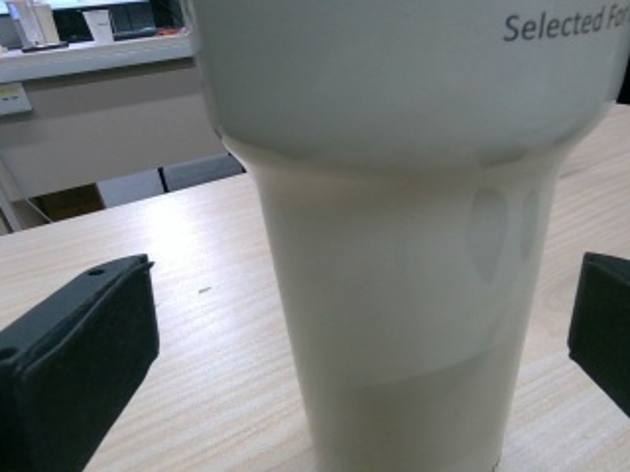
Question: Depth to pixel (99, 132), please. [inches]
Answer: Looks like 56.7 in.

Question: Camera distance of pixel (209, 32)? [inches]
Answer: 3.0 in from the camera.

Question: Let me know whether pixel (144, 353) is farther from the camera than 1.7 in.
Answer: yes

